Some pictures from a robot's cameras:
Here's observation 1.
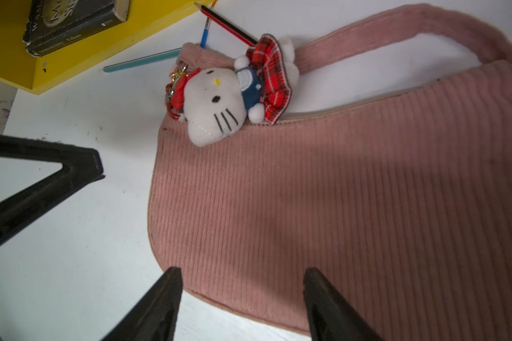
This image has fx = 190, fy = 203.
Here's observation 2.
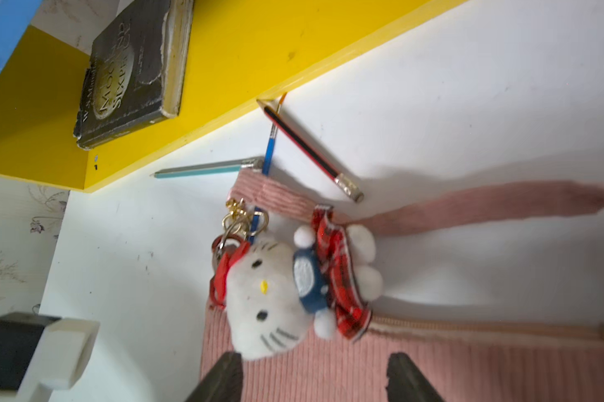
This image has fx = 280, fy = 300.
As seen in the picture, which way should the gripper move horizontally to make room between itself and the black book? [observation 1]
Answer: right
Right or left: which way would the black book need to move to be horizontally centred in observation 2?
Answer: right
